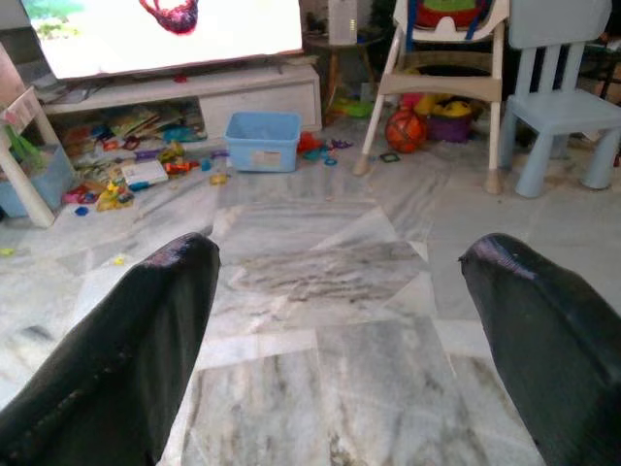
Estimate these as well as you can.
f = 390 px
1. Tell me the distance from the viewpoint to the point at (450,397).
Close to 879 mm.
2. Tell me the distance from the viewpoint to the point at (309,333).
Close to 1034 mm.
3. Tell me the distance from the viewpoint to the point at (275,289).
Close to 1163 mm.
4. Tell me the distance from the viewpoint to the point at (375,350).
Close to 980 mm.
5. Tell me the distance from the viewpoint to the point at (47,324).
Close to 1121 mm.
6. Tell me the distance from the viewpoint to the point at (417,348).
Close to 980 mm.
